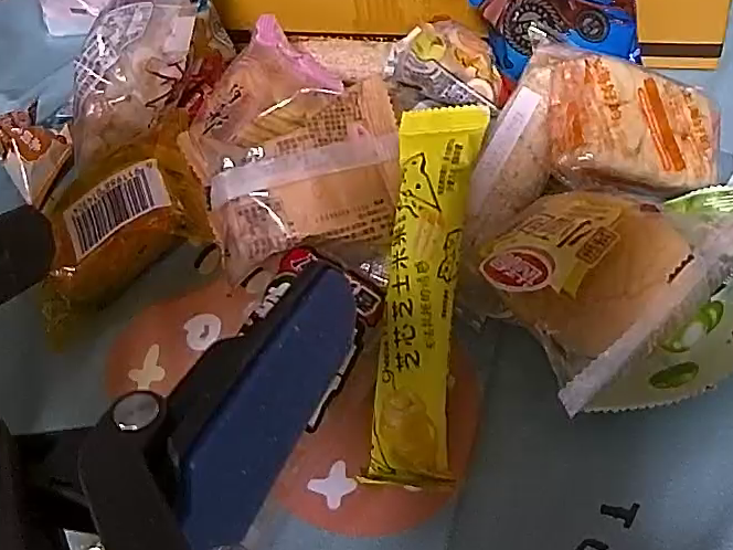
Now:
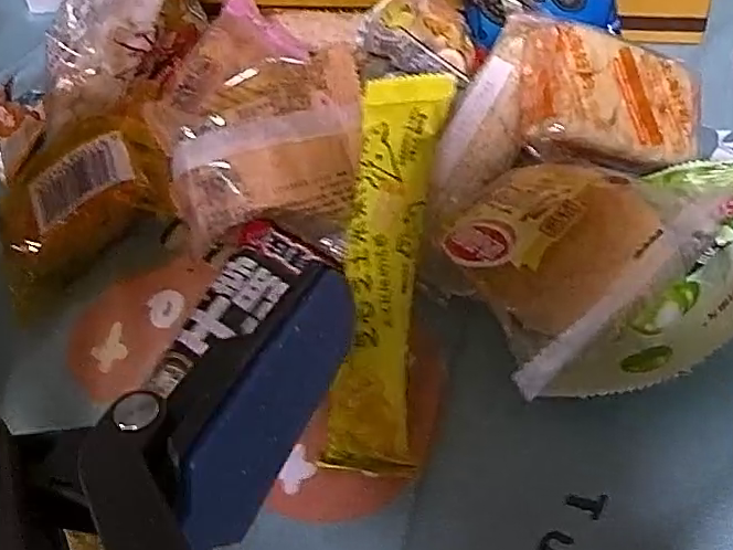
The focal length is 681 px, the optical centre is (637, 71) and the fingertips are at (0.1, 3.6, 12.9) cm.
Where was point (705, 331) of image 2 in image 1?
[729, 348]
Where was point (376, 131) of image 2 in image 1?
[415, 162]
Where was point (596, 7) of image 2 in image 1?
[619, 37]
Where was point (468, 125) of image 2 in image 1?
[499, 154]
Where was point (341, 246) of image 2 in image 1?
[381, 272]
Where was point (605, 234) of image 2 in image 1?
[637, 260]
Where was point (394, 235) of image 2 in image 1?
[435, 262]
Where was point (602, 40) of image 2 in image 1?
[627, 71]
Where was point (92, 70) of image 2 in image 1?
[122, 97]
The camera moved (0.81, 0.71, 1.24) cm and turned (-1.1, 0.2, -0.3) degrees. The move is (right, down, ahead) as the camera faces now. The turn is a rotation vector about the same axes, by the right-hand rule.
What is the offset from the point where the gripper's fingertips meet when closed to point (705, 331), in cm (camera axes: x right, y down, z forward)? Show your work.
Match in image 1: (729, 348)
Lens distortion: too large to triangulate
Estimated depth ~ 20.9 cm
Right of the camera ~ 2.2 cm
Down from the camera ~ 8.4 cm
From the fingertips = (right, down, depth) - fingertips = (2.2, 8.4, 20.9) - (0.1, 3.6, 12.9) = (2.1, 4.8, 8.0) cm
Between the fingers? no
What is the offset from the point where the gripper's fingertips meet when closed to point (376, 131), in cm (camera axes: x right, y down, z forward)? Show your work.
Match in image 1: (415, 162)
Lens distortion: too large to triangulate
Estimated depth ~ 22.1 cm
Right of the camera ~ -9.0 cm
Down from the camera ~ 2.1 cm
From the fingertips = (right, down, depth) - fingertips = (-9.0, 2.1, 22.1) - (0.1, 3.6, 12.9) = (-9.1, -1.5, 9.2) cm
Between the fingers? no
